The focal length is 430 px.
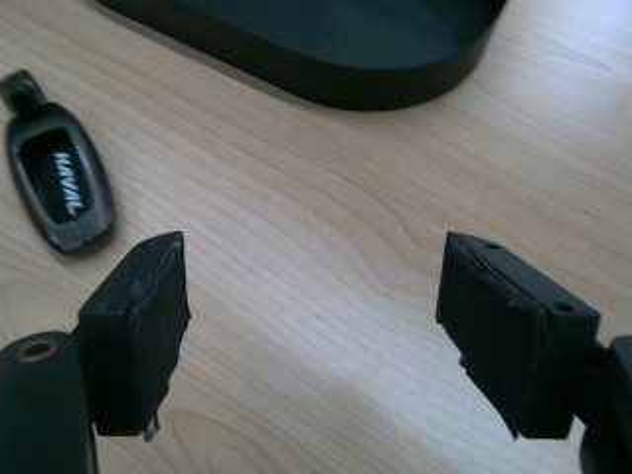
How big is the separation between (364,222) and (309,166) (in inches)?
1.61

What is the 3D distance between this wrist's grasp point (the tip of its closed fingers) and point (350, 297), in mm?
81

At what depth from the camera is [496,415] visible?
171 mm

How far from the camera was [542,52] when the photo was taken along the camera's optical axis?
0.261 m

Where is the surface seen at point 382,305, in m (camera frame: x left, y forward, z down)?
(-0.028, 0.188, 0.029)

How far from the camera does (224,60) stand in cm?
24.8

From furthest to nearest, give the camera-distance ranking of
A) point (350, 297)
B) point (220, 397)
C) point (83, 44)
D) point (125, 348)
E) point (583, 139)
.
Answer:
point (83, 44)
point (583, 139)
point (350, 297)
point (220, 397)
point (125, 348)

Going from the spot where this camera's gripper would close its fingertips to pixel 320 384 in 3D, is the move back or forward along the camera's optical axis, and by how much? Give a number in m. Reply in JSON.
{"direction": "forward", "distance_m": 0.060}

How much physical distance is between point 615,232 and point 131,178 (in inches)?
9.16

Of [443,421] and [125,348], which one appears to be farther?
[443,421]

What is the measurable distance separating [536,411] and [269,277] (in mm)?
131

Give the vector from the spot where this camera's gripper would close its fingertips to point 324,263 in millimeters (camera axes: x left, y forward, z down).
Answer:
(-5, 83, 6)

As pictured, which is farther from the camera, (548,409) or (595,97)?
(595,97)

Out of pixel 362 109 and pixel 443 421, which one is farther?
pixel 362 109

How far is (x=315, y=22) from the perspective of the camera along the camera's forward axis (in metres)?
0.266

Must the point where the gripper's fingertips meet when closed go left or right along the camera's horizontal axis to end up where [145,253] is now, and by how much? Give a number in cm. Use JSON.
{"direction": "left", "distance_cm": 3.3}

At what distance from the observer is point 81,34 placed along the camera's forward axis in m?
0.258

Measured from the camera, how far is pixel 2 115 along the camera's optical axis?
22.7cm

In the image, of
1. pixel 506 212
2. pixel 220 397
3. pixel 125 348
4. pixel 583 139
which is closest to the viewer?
pixel 125 348

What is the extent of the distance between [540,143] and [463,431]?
5.89 inches

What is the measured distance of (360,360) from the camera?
177 mm

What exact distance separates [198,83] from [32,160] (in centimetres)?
9.8

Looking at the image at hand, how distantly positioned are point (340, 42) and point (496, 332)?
0.729ft

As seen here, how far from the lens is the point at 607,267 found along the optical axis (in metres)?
0.201

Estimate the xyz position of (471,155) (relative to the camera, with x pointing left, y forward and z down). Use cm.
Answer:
(-7.8, 22.6, -4.2)

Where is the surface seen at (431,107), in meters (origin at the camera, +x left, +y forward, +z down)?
(-0.062, 0.240, -0.070)

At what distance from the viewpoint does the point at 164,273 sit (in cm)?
8.0
